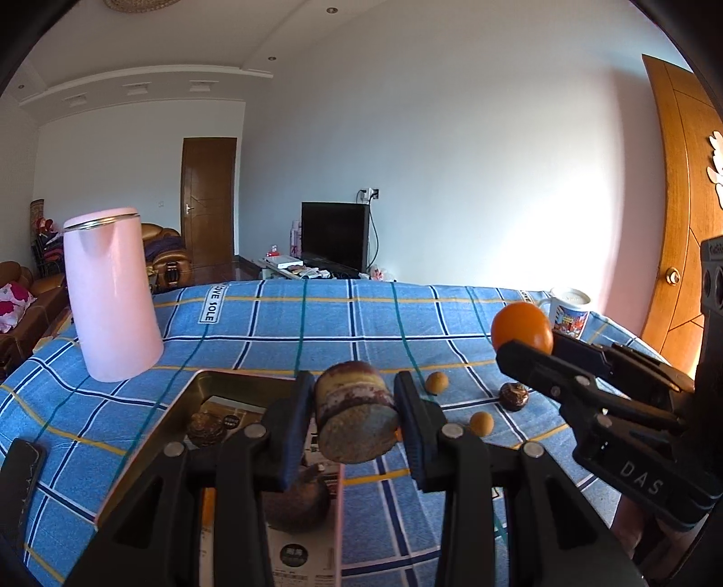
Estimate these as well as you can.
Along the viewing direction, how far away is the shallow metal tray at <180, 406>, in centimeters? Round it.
20 centimeters
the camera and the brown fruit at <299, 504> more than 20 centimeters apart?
No
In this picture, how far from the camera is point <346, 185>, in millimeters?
1906 millimeters
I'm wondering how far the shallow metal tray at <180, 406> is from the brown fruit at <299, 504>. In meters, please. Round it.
0.14 meters
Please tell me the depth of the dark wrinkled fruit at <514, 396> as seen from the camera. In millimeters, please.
267 millimeters
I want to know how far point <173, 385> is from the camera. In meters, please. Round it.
0.27 meters
